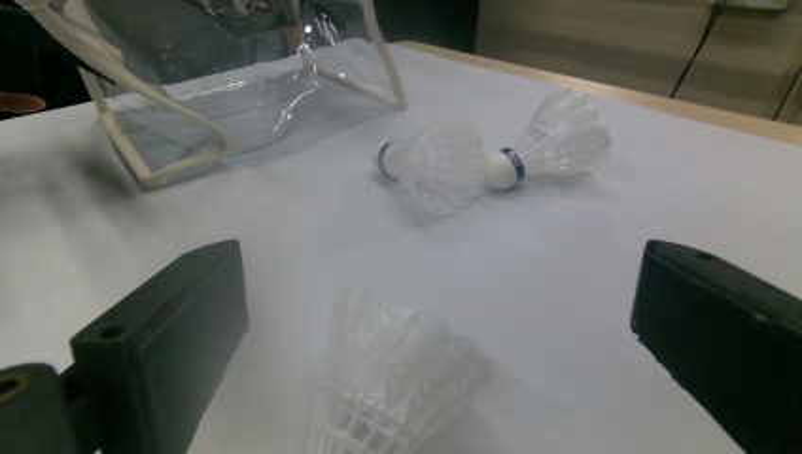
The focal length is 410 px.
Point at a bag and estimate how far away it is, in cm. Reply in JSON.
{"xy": [263, 95], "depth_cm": 46.6}
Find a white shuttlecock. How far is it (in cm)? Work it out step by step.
Pixel: (564, 140)
Endpoints: (526, 128), (570, 173)
Size in pixels = sqrt((570 - 526)^2 + (173 - 128)^2) = 63 px
True size: about 4.3 cm
Depth = focal length * true size / size in pixels = 410 * 4.3 / 63 = 28.0 cm
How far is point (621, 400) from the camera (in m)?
0.16
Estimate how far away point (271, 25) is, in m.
0.35
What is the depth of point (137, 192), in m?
0.31
